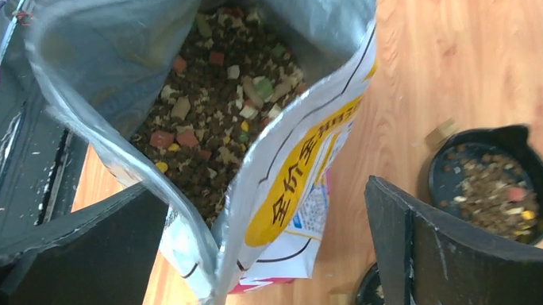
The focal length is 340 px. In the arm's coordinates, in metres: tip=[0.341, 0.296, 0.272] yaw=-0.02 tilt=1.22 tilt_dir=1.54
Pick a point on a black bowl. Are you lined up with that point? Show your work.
Black bowl: pixel (504, 140)
Where the gripper would land, going straight down: (269, 235)
Offset right in the image ≈ 0.253 m
Offset up in the image ≈ 0.092 m
Image right, in the arm's axes = (cos(yaw), sin(yaw)) = (cos(-0.02), sin(-0.02)) = (1.000, -0.020)
Image up, in the arm's axes = (-sin(yaw), cos(yaw)) = (0.020, 1.000)
Move = offset right × image right + offset up × image up = 0.253 × (1.000, -0.020) + 0.092 × (0.020, 1.000) = (0.255, 0.087) m
New position = tip + move = (0.341, 0.296) + (0.255, 0.087) = (0.596, 0.383) m
Distance to move = √(0.255² + 0.087²) = 0.269 m
Lined up (within 0.02 m)? 0.269 ≥ 0.02, so no
